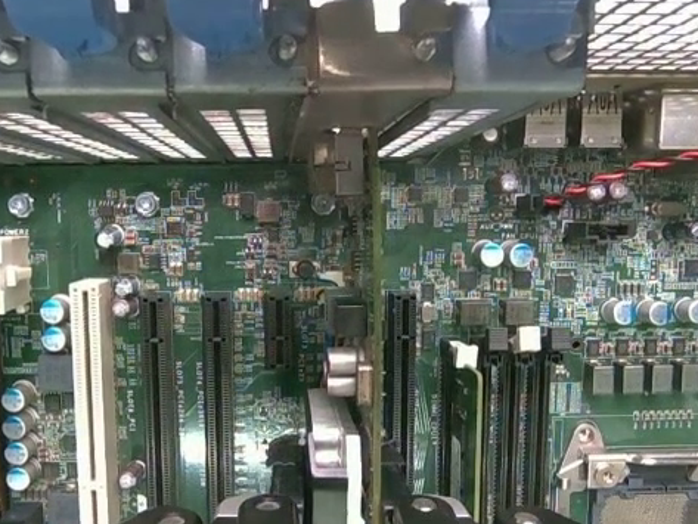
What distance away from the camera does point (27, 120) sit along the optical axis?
10.0 cm

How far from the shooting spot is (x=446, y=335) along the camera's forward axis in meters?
0.202

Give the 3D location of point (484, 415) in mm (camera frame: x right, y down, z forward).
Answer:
(46, 53, 204)

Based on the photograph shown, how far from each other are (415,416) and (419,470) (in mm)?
20

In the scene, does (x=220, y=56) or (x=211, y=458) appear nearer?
(x=220, y=56)

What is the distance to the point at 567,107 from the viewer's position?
0.186m

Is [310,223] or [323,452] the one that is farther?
[310,223]

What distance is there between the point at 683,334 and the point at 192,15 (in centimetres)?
20.3

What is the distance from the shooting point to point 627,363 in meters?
0.207

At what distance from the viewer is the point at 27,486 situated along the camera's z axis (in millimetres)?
185

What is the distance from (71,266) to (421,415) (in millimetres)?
129

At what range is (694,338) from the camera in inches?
8.35

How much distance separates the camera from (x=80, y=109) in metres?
0.093

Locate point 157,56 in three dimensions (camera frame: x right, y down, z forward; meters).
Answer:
(-0.028, -0.030, 0.082)

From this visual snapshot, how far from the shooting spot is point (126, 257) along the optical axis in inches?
7.42

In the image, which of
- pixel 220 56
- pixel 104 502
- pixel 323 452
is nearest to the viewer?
pixel 220 56

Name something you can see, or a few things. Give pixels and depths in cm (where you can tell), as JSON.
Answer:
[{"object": "green board", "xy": [230, 248], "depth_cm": 19.3}, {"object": "card", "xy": [365, 349]}]

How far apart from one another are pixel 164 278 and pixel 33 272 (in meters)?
0.044
